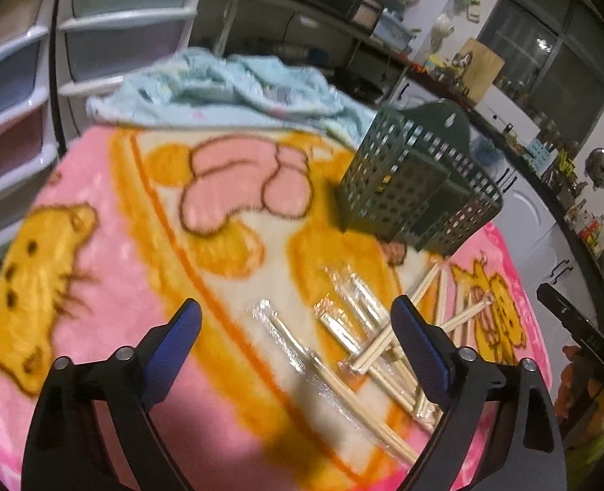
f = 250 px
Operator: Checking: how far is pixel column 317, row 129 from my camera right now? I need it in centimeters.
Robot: About 37.2 centimeters.
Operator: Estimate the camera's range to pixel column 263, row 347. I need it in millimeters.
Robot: About 157 millimeters.
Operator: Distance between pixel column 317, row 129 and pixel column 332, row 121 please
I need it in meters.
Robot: About 0.034 meters.
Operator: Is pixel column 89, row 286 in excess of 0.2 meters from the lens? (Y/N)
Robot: N.
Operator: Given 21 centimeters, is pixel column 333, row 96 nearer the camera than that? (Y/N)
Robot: N.
